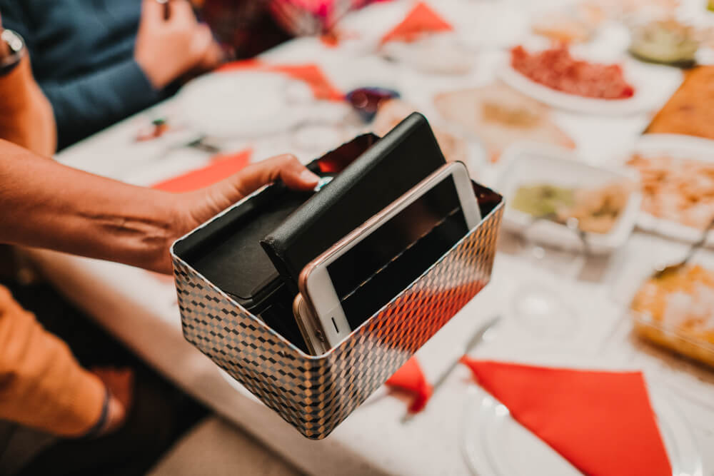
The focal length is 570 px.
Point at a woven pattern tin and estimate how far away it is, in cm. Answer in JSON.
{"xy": [345, 362], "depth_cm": 34.4}
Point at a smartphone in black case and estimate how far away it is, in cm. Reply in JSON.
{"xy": [355, 195], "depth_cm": 37.4}
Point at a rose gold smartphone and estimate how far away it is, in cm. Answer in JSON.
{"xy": [383, 256], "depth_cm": 37.8}
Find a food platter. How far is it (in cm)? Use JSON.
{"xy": [588, 104], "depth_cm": 83.5}
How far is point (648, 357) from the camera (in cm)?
51.0
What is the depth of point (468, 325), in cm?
53.1
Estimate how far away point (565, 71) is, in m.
0.901
